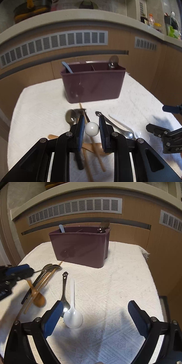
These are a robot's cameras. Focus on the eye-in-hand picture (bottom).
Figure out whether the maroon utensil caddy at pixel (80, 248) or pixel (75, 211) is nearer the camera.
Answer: the maroon utensil caddy at pixel (80, 248)
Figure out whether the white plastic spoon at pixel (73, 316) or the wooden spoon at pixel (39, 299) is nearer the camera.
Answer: the white plastic spoon
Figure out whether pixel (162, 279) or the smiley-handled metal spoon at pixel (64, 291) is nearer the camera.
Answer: the smiley-handled metal spoon at pixel (64, 291)
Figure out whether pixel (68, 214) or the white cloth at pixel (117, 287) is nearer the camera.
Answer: the white cloth at pixel (117, 287)
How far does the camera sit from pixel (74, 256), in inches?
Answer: about 10.0 in
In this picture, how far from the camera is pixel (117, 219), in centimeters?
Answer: about 33.1 cm
